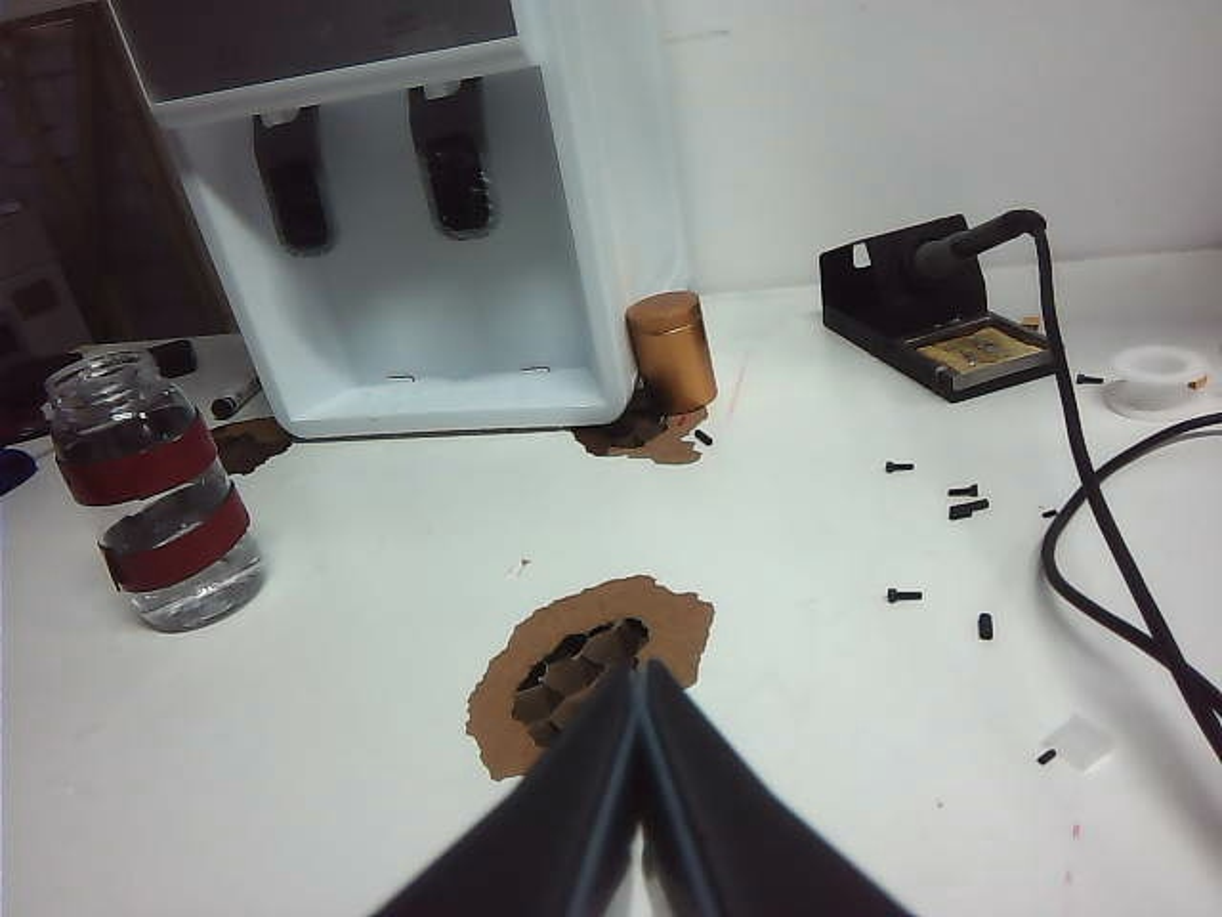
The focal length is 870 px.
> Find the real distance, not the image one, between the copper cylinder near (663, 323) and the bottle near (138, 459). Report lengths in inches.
11.5 in.
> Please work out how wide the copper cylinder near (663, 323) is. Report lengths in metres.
0.046 m.
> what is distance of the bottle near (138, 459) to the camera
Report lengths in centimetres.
39.0 cm.
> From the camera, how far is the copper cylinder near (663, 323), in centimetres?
53.2 cm.
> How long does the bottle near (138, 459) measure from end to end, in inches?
5.4 in.
